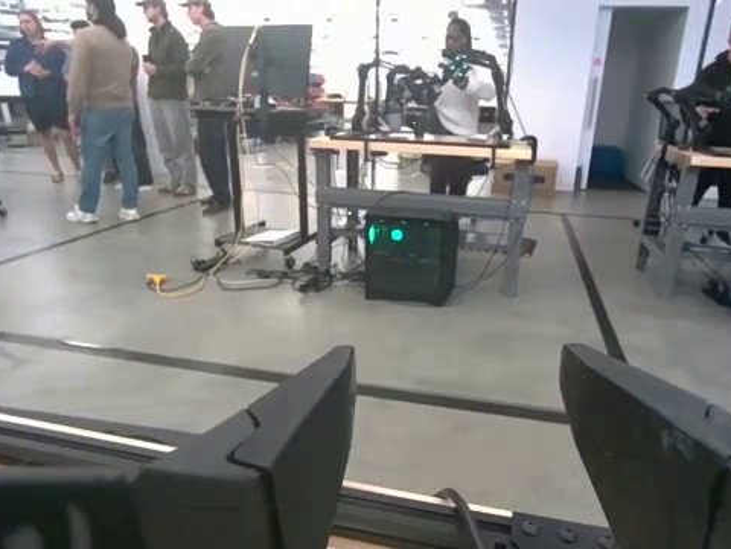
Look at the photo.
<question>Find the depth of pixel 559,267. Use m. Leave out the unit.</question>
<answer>3.375</answer>
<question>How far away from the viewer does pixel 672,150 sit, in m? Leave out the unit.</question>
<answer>2.798</answer>
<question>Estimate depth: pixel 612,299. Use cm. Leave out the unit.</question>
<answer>284.5</answer>
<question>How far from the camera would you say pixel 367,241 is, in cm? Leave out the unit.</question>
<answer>280.2</answer>
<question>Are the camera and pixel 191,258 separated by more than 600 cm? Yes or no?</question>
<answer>No.</answer>
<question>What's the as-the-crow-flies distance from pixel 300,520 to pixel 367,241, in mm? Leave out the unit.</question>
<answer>2740</answer>
